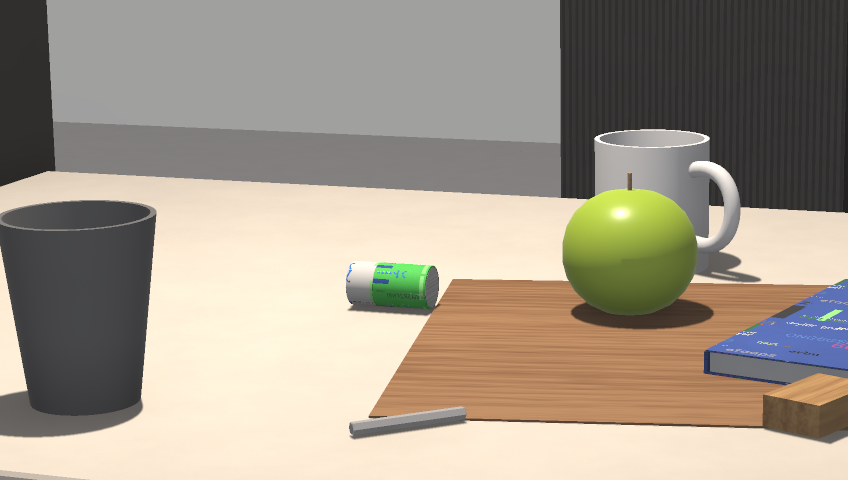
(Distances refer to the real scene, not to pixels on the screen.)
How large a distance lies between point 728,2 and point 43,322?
67.34 inches

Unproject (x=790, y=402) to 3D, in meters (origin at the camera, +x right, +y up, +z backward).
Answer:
(0.173, -0.077, -1.024)

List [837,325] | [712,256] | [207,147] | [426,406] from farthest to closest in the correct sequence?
[207,147] → [712,256] → [837,325] → [426,406]

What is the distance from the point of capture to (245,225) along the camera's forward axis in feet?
5.065

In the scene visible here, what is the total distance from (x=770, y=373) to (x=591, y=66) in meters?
1.640

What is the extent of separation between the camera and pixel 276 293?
4.377 ft

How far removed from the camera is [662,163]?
134.3 centimetres

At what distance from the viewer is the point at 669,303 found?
1.247 meters

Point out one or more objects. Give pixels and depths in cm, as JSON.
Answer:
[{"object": "cup", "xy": [80, 301], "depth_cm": 106.1}, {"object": "block", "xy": [808, 406], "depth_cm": 101.8}]

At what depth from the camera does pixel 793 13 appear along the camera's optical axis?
2624 millimetres

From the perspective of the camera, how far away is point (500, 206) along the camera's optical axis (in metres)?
1.597

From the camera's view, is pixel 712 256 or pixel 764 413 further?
pixel 712 256

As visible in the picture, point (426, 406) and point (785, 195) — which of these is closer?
point (426, 406)

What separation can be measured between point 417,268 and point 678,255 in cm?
15.5

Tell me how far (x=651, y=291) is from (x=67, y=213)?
33.3 cm

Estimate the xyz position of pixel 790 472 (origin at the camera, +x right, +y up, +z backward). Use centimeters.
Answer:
(16.4, -10.4, -97.2)

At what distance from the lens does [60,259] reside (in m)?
1.053

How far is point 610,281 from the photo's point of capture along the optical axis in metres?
1.226
